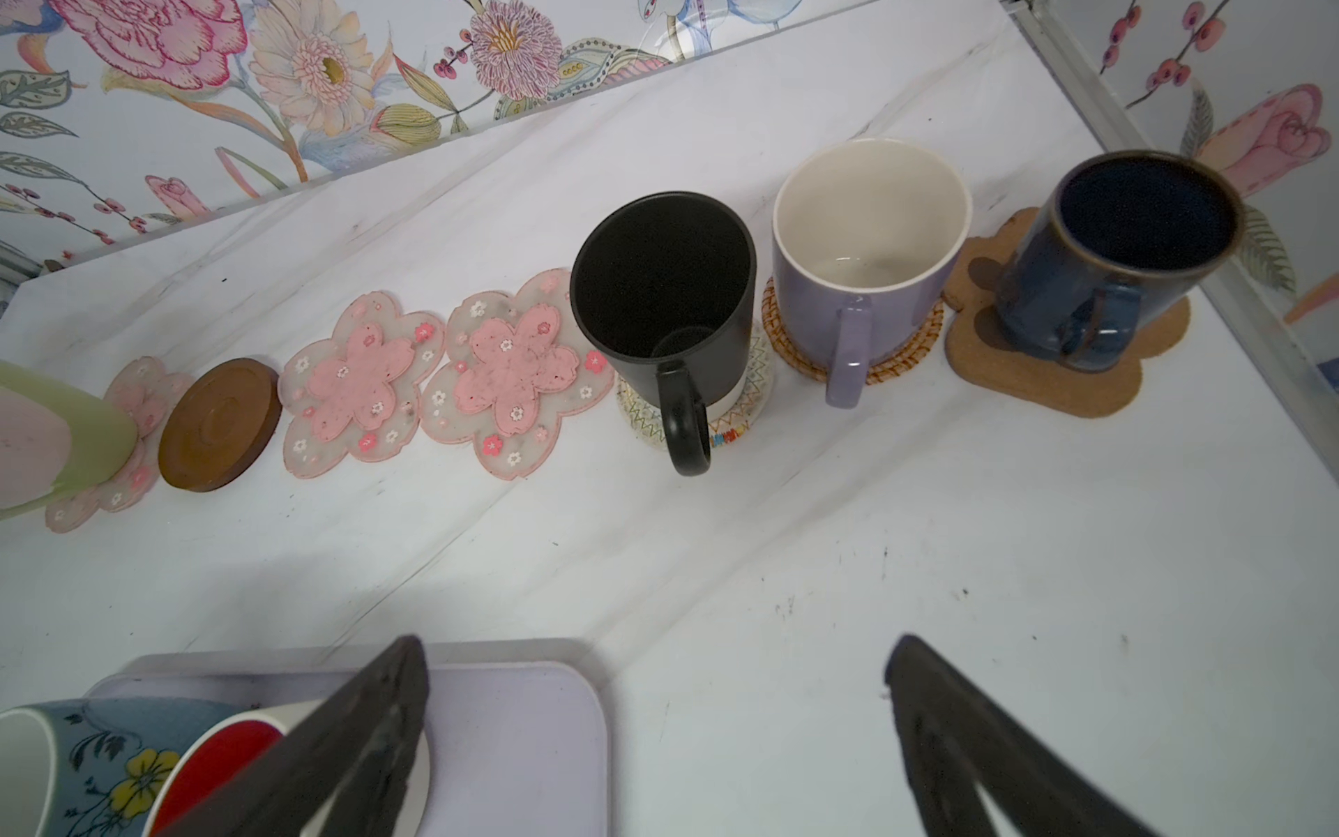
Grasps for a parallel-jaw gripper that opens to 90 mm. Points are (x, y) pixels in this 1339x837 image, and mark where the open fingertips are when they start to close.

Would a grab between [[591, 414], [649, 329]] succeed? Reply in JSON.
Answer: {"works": true}

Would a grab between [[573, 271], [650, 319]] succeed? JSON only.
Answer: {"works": true}

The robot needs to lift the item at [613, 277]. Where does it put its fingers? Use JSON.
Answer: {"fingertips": [[597, 384], [773, 331]]}

